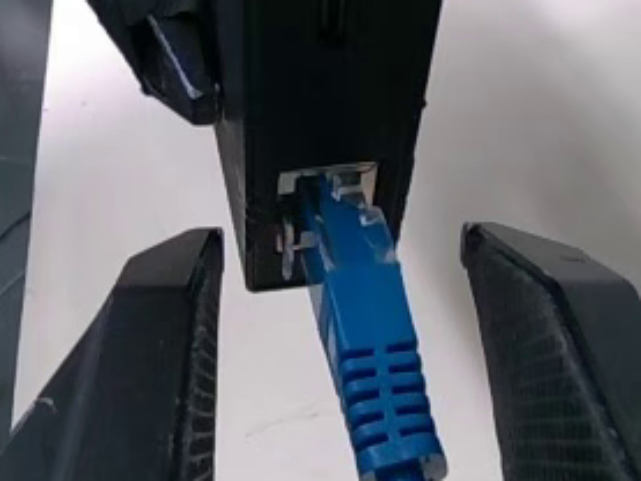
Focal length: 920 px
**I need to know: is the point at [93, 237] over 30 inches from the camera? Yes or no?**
No

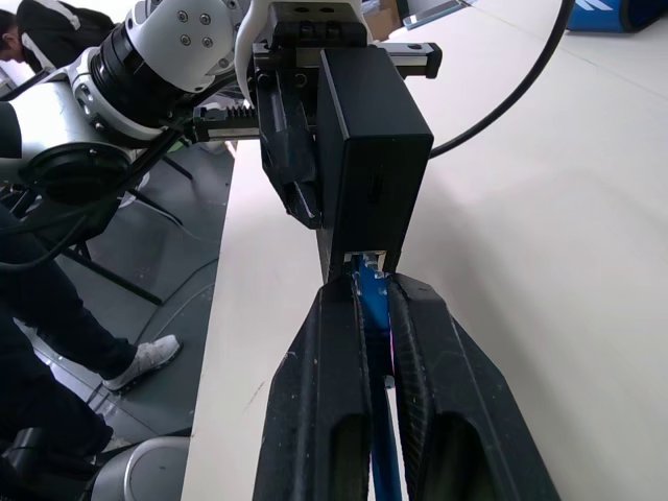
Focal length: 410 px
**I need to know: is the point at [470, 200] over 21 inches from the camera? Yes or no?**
No

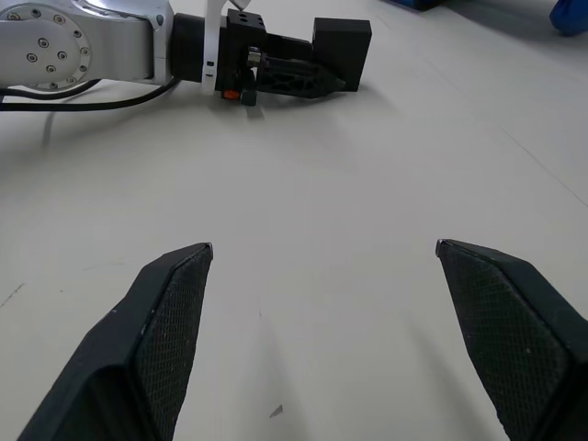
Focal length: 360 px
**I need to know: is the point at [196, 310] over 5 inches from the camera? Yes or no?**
No

